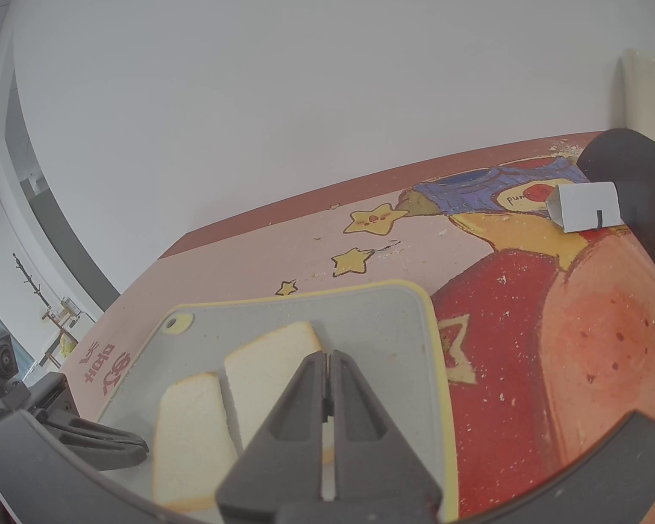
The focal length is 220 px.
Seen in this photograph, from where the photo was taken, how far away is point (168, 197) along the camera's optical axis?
0.45m

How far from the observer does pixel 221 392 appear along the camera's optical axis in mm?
108

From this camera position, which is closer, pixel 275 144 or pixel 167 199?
pixel 275 144

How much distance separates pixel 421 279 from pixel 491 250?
0.06 m

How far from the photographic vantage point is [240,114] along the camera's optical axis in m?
0.31

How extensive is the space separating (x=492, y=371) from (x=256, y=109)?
417 mm

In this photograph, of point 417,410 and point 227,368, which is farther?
point 227,368

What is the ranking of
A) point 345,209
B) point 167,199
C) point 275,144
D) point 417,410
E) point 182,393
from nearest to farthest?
1. point 417,410
2. point 182,393
3. point 345,209
4. point 275,144
5. point 167,199

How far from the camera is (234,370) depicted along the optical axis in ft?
0.37

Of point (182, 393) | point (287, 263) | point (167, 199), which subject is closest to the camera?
point (182, 393)

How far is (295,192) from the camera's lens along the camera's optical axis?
386mm

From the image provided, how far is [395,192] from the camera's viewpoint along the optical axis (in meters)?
0.25

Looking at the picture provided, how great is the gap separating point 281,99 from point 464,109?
0.915 ft

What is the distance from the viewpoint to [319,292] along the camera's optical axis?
15.9 cm

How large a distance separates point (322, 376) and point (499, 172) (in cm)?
27.4

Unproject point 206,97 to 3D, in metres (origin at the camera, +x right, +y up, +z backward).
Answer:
(-0.216, 0.284, -0.295)

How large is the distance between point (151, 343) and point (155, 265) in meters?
0.29

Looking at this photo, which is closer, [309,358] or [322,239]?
[309,358]

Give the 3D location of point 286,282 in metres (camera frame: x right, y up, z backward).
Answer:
(-0.035, -0.018, -0.187)

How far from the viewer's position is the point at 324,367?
0.08 m

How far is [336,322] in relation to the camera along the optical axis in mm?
131

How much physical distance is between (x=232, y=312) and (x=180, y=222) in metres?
0.45

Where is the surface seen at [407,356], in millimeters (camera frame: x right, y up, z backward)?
(38, -46, -98)
